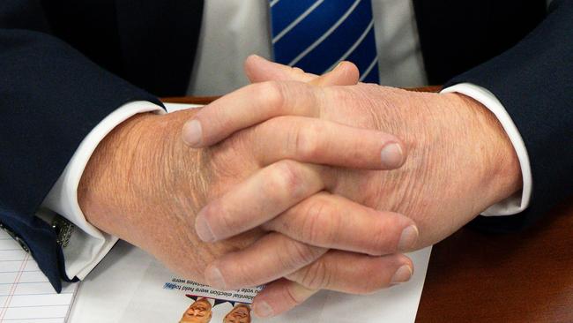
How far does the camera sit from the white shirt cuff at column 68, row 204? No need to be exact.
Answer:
The white shirt cuff at column 68, row 204 is at a depth of 20 inches.
